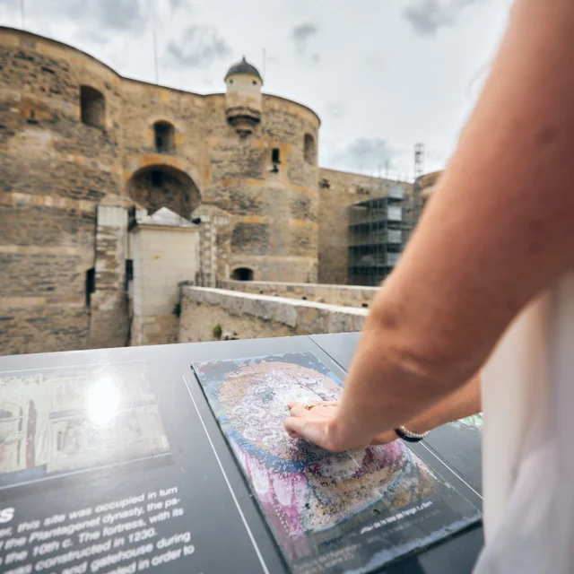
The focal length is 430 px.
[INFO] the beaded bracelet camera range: 66.0 centimetres
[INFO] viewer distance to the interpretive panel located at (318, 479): 65.6 centimetres
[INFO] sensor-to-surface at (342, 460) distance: 68.3 centimetres
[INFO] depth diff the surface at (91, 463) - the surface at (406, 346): 21.5 centimetres
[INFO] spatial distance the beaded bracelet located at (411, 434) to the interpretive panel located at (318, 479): 15.6 centimetres
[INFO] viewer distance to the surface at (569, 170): 39.3 centimetres
